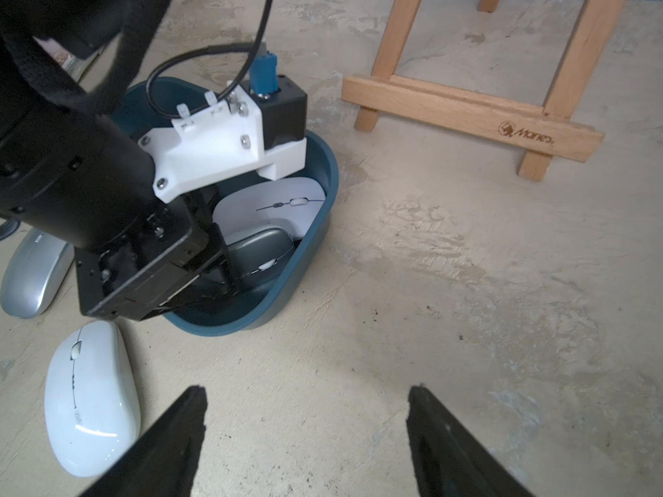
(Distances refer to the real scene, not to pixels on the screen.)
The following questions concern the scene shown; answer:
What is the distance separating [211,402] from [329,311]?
0.381 feet

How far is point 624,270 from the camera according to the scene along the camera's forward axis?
0.766ft

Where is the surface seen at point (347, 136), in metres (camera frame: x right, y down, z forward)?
(0.016, -0.112, 0.301)

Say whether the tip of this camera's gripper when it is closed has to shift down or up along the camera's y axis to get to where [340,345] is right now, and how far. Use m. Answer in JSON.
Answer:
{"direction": "down", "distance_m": 0.023}

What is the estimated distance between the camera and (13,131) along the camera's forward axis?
0.293ft

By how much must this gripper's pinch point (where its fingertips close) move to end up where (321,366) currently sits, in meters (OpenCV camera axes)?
(-0.001, 0.037, 0.126)

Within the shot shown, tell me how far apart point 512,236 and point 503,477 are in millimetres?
224

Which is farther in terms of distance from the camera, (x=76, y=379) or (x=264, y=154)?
(x=76, y=379)

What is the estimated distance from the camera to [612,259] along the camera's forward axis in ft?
0.778

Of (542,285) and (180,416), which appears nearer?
(180,416)

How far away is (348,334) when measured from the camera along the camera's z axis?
8.99 inches

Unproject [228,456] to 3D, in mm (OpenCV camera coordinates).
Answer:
(-77, 144, 203)

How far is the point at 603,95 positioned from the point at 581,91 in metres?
0.120

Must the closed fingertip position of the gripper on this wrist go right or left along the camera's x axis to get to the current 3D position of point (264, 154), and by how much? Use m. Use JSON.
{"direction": "left", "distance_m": 0.031}

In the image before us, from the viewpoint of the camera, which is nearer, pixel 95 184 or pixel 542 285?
pixel 95 184

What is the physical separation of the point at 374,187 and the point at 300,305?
0.127 meters

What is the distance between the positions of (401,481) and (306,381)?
86 millimetres

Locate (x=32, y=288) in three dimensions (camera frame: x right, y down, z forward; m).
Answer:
(-0.288, 0.036, 0.243)

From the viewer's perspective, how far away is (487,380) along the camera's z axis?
0.212m

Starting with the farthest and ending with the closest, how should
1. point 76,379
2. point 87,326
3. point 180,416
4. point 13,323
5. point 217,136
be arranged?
1. point 13,323
2. point 87,326
3. point 76,379
4. point 217,136
5. point 180,416

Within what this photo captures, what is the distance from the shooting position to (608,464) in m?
0.192

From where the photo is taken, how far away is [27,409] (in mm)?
222

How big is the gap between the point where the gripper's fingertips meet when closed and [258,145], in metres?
0.126

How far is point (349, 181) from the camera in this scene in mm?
280

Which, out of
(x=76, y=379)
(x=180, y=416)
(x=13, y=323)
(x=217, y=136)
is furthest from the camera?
(x=13, y=323)

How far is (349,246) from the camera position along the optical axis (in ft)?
0.838

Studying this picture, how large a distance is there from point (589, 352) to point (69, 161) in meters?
0.326
